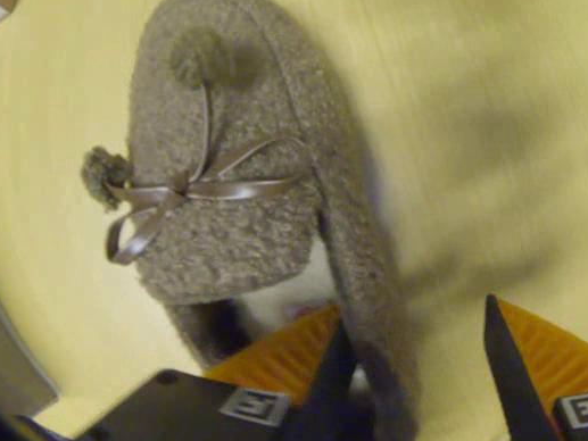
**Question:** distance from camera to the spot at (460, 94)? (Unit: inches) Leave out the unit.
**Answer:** 6.5

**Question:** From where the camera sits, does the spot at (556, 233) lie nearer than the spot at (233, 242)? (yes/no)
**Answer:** No

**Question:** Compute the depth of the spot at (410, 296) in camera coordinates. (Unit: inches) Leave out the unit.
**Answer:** 7.1

